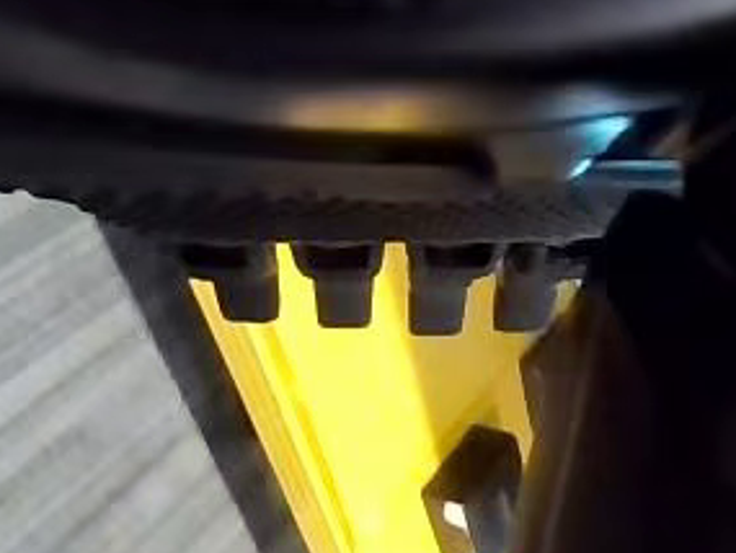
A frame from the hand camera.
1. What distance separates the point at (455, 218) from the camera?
82 millimeters.
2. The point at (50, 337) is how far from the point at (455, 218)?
720 millimeters.
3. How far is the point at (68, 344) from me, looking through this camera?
743 millimeters.
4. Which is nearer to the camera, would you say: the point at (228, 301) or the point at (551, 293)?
The point at (228, 301).
